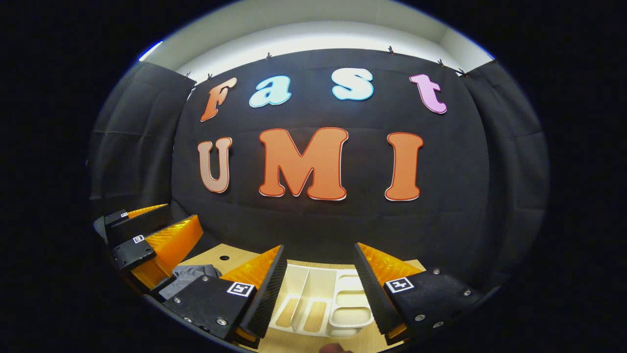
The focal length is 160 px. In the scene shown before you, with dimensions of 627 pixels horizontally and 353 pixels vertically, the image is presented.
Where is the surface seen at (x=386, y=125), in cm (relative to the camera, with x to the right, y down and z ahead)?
(27.1, -23.3, 51.3)

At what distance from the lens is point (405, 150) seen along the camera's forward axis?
0.506 metres

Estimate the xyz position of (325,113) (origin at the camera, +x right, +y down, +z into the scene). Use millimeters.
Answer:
(43, -295, 554)

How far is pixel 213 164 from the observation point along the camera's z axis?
0.689 m

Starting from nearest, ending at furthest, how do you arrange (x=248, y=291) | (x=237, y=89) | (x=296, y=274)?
(x=248, y=291), (x=296, y=274), (x=237, y=89)

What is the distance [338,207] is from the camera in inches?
22.86

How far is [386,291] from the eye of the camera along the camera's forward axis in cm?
6.3

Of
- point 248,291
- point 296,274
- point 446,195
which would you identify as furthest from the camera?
point 446,195

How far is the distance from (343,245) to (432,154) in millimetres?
561

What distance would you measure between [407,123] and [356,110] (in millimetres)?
210

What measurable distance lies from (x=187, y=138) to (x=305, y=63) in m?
0.859

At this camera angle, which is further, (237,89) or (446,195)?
(237,89)

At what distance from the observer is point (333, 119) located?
1.806 ft

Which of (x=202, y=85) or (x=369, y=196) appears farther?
(x=202, y=85)

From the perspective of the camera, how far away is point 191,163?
0.734 metres

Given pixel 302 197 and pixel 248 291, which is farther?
pixel 302 197

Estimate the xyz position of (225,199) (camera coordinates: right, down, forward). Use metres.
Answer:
(-0.443, 0.108, 0.693)

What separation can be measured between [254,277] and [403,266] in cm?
10.9

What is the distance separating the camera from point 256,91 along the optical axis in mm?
611

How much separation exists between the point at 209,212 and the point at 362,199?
2.616 ft

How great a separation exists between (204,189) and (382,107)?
3.184 feet

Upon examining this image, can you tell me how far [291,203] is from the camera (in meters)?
0.619

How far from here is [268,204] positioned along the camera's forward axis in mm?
644
